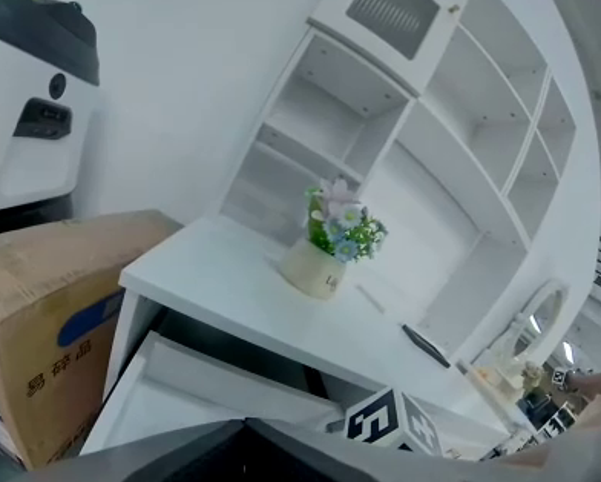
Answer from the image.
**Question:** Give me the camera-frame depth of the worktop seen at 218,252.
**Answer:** ~34.2 centimeters

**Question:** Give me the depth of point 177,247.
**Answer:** ~27.0 centimeters

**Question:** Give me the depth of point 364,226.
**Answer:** ~39.6 centimeters

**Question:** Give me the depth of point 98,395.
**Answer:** ~32.3 centimeters

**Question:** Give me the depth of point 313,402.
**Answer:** ~31.5 centimeters

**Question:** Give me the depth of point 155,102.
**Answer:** ~61.7 centimeters

